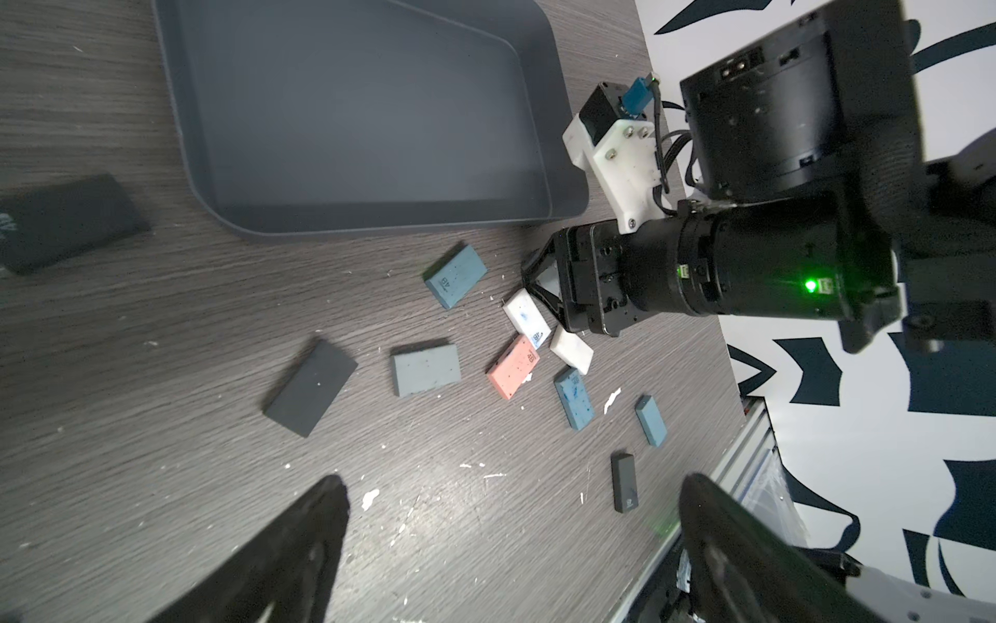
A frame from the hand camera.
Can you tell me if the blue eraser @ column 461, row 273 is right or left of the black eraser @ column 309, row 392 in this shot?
right
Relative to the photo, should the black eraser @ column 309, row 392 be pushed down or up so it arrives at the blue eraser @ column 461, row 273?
up
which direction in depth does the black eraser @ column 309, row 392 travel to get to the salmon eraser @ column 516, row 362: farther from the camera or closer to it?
farther
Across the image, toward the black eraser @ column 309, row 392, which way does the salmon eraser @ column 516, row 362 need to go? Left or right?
left
